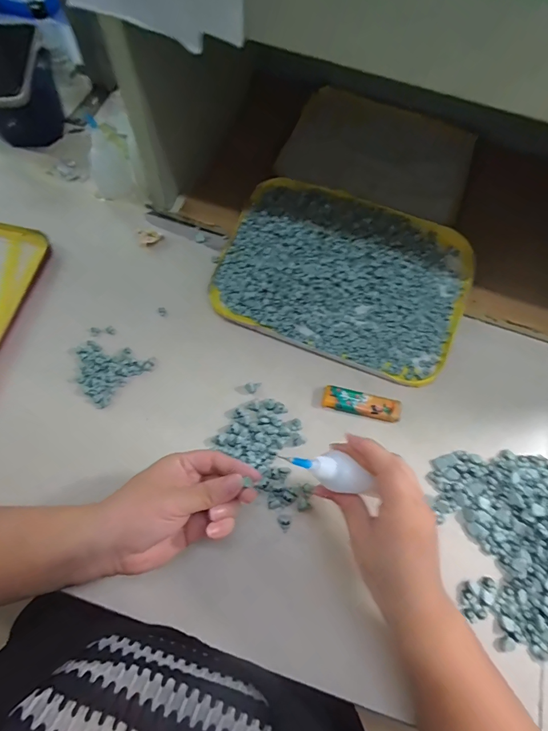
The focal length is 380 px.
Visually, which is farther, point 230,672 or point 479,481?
point 479,481

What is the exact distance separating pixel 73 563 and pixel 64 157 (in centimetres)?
56.8

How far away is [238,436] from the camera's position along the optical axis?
37.2 centimetres

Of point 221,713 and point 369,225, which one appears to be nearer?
point 221,713

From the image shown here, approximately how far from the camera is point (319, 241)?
451 millimetres

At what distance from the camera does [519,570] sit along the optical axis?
1.124 ft

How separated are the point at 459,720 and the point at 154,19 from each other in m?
0.57

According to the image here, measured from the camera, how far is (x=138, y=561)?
0.28 m

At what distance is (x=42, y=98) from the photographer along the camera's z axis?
526 mm

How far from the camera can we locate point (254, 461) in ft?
1.19

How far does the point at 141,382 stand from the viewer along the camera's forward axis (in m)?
0.40

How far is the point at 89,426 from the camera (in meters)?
0.39

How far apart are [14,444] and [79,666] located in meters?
0.21

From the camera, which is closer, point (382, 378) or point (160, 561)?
point (160, 561)

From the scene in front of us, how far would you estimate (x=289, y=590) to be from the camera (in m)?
0.33

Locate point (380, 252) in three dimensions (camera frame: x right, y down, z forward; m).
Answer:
(0.124, -0.132, 0.444)

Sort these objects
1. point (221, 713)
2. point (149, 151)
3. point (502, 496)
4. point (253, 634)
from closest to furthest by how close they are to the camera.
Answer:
1. point (221, 713)
2. point (253, 634)
3. point (502, 496)
4. point (149, 151)

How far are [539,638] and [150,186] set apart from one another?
0.60 metres

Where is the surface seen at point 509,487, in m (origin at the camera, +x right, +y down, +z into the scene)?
(0.228, 0.119, 0.369)

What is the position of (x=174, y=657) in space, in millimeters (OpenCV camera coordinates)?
(-75, 221, 289)

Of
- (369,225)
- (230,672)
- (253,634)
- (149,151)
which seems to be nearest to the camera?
(230,672)

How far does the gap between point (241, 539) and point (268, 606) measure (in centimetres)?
5.8

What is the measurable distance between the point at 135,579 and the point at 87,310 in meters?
0.28
